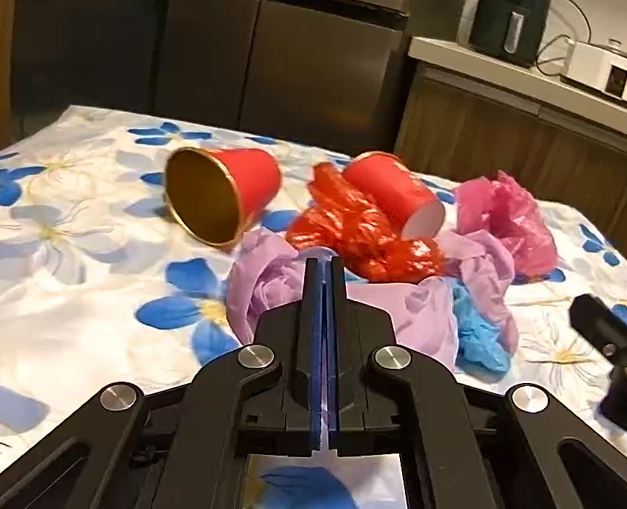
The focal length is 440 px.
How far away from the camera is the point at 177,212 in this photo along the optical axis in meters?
0.328

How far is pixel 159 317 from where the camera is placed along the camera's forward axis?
243 mm

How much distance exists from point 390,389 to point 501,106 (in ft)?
3.239

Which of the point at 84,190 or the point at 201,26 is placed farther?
the point at 201,26

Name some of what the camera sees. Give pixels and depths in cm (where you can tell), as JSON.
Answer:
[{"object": "purple plastic bag", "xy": [403, 311]}, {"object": "pink bag", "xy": [507, 217], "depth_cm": 36.1}]

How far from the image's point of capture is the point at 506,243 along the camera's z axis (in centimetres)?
35.8

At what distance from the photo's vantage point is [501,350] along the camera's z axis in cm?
27.2

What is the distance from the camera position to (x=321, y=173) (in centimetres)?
31.5

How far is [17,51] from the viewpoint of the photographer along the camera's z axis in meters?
0.808

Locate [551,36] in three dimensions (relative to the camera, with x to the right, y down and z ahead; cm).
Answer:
(80.2, -68.9, 117.1)

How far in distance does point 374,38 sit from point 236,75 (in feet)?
1.281

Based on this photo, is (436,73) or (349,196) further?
(436,73)

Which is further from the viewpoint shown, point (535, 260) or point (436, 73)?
point (436, 73)

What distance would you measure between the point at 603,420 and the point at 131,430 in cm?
29.7

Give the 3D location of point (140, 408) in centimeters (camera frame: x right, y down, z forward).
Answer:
(-3.0, 2.9, 7.1)

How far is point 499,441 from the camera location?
0.234ft

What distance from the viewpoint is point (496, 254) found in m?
0.325

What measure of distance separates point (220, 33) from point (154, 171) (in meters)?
0.802
